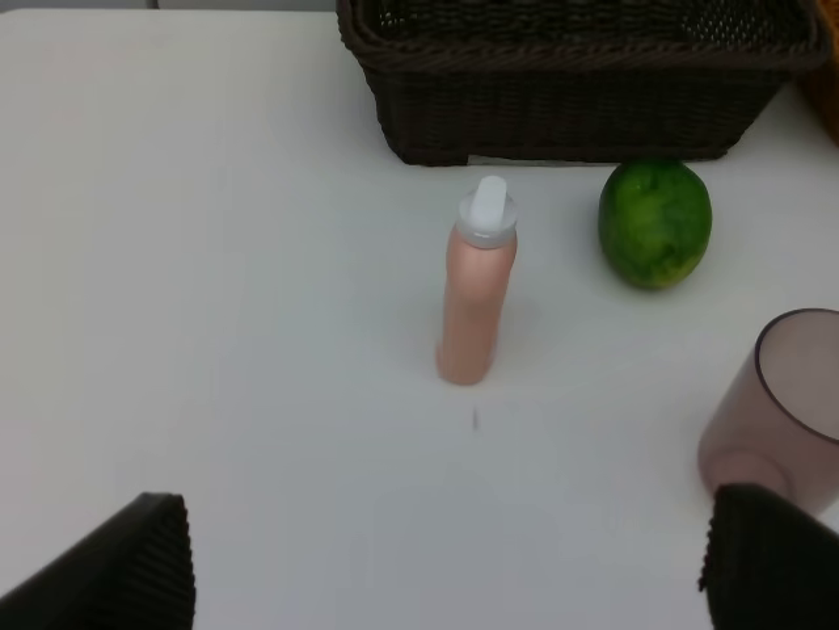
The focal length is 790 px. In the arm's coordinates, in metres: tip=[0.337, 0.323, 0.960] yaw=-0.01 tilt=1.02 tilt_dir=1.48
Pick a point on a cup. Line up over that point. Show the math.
Cup: at (770, 436)
Where the gripper would land: below the image
Offset right in the image ≈ 0.161 m
Offset up in the image ≈ 0.103 m
Image right, in the arm's axes = (cos(yaw), sin(yaw)) = (cos(-0.01), sin(-0.01)) = (1.000, -0.010)
Image up, in the arm's axes = (-sin(yaw), cos(yaw)) = (0.010, 1.000)
Move = offset right · image right + offset up · image up = 0.161 · (1.000, -0.010) + 0.103 · (0.010, 1.000) = (0.162, 0.101) m
Goal = tip + move = (0.337, 0.323) + (0.162, 0.101) = (0.499, 0.424) m
Distance to move = √(0.162² + 0.101²) = 0.191 m
Already lined up (within 0.02 m)? 0.191 ≥ 0.02, so no
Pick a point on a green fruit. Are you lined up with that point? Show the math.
Green fruit: at (657, 217)
Where the gripper would land: below the image
Offset right in the image ≈ 0.152 m
Offset up in the image ≈ 0.252 m
Image right, in the arm's axes = (cos(yaw), sin(yaw)) = (cos(-0.01), sin(-0.01)) = (1.000, -0.010)
Image up, in the arm's axes = (-sin(yaw), cos(yaw)) = (0.010, 1.000)
Move = offset right · image right + offset up · image up = 0.152 · (1.000, -0.010) + 0.252 · (0.010, 1.000) = (0.155, 0.250) m
Goal = tip + move = (0.337, 0.323) + (0.155, 0.250) = (0.492, 0.573) m
Distance to move = √(0.155² + 0.250²) = 0.294 m
Lined up (within 0.02 m)? 0.294 ≥ 0.02, so no
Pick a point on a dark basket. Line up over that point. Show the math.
Dark basket: at (514, 79)
Where the gripper would land: below the image
Offset right in the image ≈ 0.075 m
Offset up in the image ≈ 0.337 m
Image right, in the arm's axes = (cos(yaw), sin(yaw)) = (cos(-0.01), sin(-0.01)) = (1.000, -0.010)
Image up, in the arm's axes = (-sin(yaw), cos(yaw)) = (0.010, 1.000)
Move = offset right · image right + offset up · image up = 0.075 · (1.000, -0.010) + 0.337 · (0.010, 1.000) = (0.078, 0.336) m
Goal = tip + move = (0.337, 0.323) + (0.078, 0.336) = (0.415, 0.659) m
Distance to move = √(0.078² + 0.336²) = 0.345 m
Already lined up (within 0.02 m)? 0.345 ≥ 0.02, so no
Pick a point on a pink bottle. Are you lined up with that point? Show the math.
Pink bottle: at (481, 242)
Where the gripper would land: below the image
Offset right in the image ≈ 0.041 m
Offset up in the image ≈ 0.183 m
Image right, in the arm's axes = (cos(yaw), sin(yaw)) = (cos(-0.01), sin(-0.01)) = (1.000, -0.010)
Image up, in the arm's axes = (-sin(yaw), cos(yaw)) = (0.010, 1.000)
Move = offset right · image right + offset up · image up = 0.041 · (1.000, -0.010) + 0.183 · (0.010, 1.000) = (0.043, 0.183) m
Goal = tip + move = (0.337, 0.323) + (0.043, 0.183) = (0.380, 0.506) m
Distance to move = √(0.043² + 0.183²) = 0.188 m
Lined up (within 0.02 m)? 0.188 ≥ 0.02, so no
